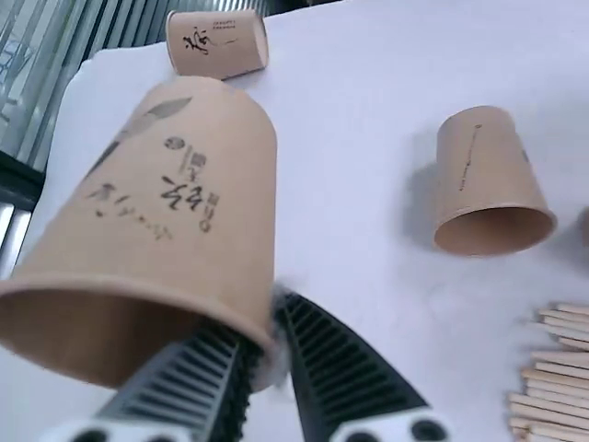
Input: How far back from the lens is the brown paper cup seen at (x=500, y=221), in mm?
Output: Around 284 mm
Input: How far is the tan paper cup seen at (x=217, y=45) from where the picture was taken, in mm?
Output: Around 368 mm
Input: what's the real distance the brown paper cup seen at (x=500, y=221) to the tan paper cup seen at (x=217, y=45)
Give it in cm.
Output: Around 27 cm
